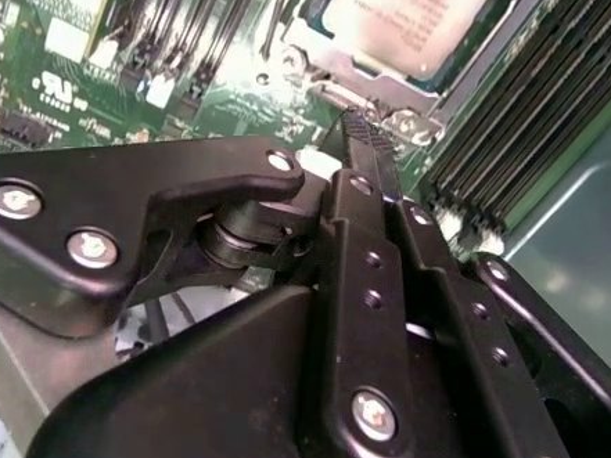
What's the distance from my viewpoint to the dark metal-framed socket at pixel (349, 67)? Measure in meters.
0.182
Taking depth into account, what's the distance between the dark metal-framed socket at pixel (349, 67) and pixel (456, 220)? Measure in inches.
2.8
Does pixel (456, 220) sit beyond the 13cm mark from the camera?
yes
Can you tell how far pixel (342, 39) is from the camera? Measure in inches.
6.9
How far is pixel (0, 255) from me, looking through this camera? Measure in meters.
0.065
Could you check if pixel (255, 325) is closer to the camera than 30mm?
no
